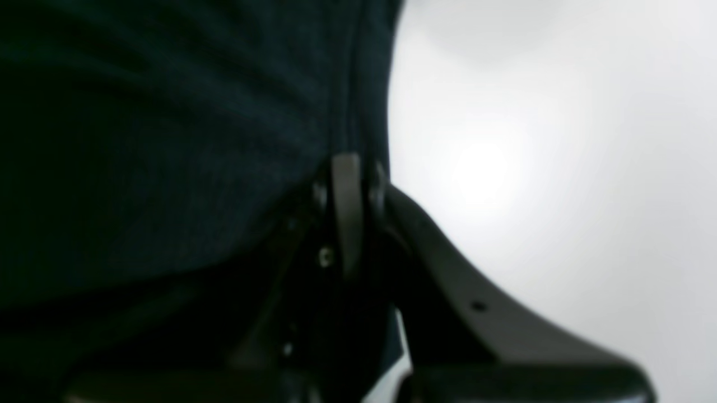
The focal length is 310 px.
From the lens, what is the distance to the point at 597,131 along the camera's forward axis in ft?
0.498

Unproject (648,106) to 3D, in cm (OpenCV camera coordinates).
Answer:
(15.0, -5.0, 15.7)

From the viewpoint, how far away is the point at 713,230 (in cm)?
15.3

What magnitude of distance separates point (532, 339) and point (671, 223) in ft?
0.534

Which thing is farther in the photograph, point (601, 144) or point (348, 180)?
point (601, 144)

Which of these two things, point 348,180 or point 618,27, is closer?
point 348,180

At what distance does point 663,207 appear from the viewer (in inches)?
5.94

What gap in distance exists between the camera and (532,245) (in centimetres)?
14.0

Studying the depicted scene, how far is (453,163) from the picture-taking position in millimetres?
141

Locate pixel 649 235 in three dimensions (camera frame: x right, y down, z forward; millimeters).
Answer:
(142, 16, 148)

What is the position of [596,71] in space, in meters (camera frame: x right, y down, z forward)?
(0.123, -0.067, 0.157)

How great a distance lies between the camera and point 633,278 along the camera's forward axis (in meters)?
0.144

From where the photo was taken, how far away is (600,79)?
15.7cm

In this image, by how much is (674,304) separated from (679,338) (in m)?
0.016

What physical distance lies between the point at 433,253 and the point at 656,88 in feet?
0.590

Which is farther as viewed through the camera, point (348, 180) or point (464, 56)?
point (464, 56)

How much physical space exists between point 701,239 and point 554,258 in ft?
0.274

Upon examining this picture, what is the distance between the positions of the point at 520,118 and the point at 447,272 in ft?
0.380

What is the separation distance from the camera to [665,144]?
0.154 m

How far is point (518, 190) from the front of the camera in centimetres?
14.3

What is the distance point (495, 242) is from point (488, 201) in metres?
0.019
